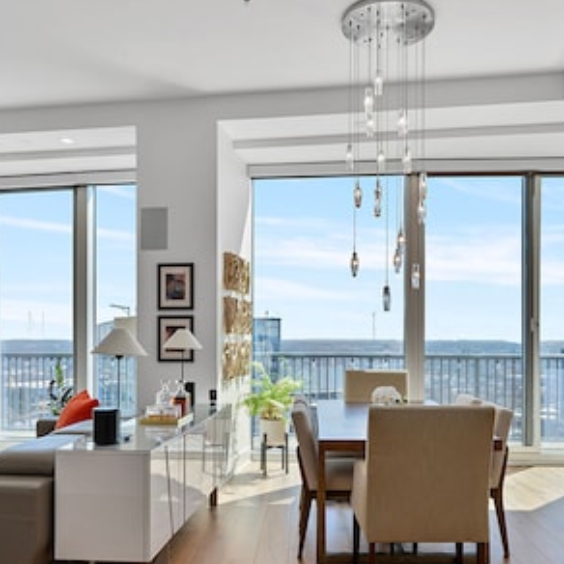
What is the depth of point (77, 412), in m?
4.213
